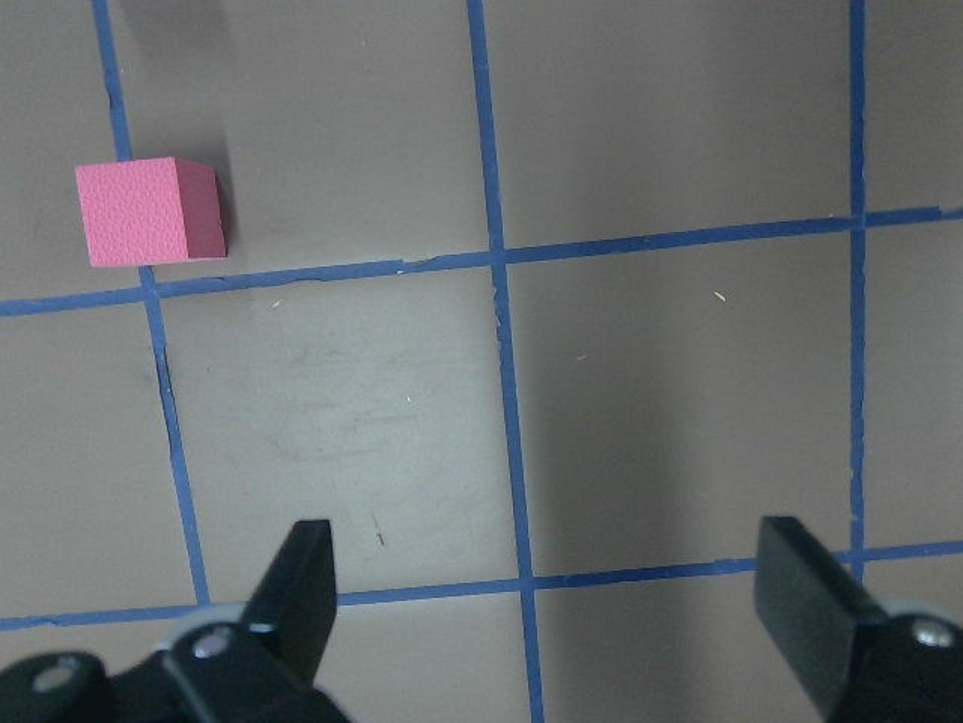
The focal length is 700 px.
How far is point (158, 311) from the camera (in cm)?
48.3
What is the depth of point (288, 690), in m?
0.083
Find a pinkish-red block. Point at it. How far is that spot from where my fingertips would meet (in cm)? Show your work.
Where the fingertips would meet: at (544, 530), depth ≈ 15.9 cm
Pinkish-red block: at (152, 211), depth ≈ 41.2 cm
Forward = object depth - fingertip depth = 41.2 - 15.9 = 25.3 cm
Right of the fingertips ≈ -21.1 cm
Down from the fingertips ≈ -12.5 cm
Distance = √(forward² + right² + down²) = √(25.3² + (-21.1)² + (-12.5)²) = 35.2 cm
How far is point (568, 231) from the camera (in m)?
0.469
